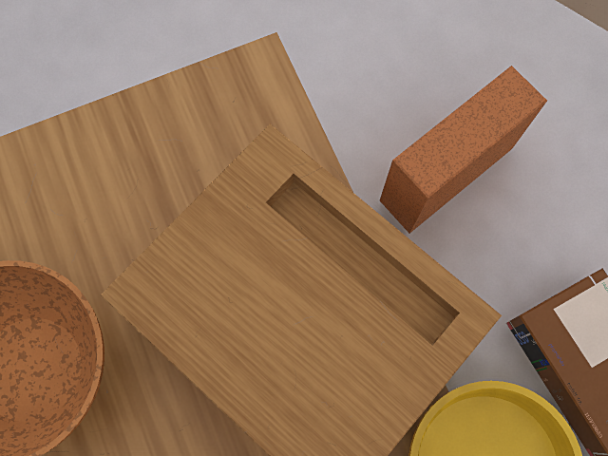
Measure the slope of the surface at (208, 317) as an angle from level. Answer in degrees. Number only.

0

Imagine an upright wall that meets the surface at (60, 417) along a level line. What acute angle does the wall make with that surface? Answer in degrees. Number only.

36

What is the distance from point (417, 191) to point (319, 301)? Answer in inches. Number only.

2.6

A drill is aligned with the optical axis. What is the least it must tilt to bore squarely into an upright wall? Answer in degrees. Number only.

74

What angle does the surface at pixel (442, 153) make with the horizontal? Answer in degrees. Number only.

0

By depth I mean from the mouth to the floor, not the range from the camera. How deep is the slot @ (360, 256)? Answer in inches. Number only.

0.4

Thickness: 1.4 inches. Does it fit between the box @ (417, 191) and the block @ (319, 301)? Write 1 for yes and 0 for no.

0

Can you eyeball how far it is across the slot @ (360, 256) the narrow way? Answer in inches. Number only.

0.7

